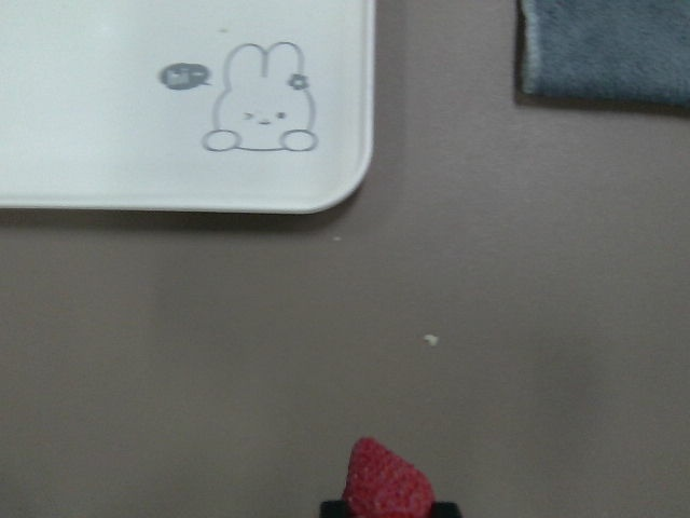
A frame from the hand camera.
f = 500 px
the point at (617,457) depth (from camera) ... 8.5 inches
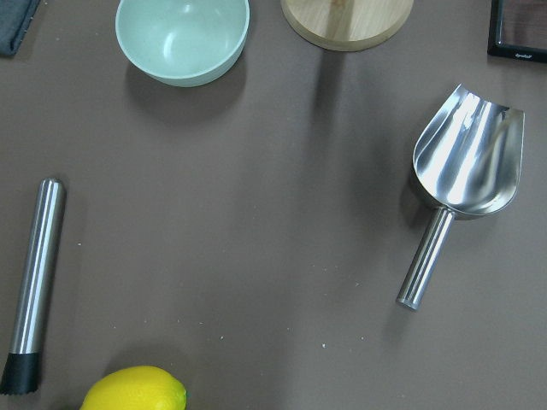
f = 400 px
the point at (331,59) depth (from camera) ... 17.1 inches
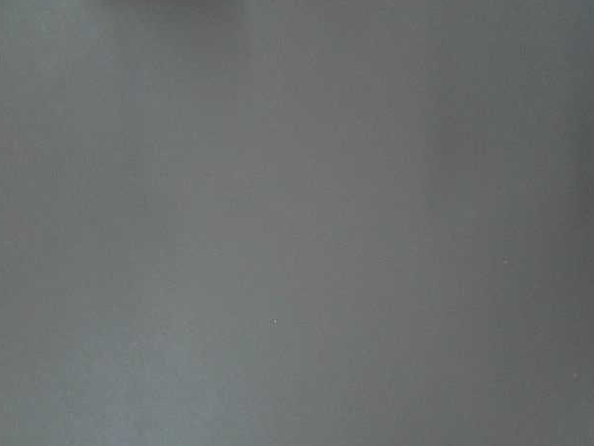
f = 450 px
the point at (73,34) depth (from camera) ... 12.3 inches
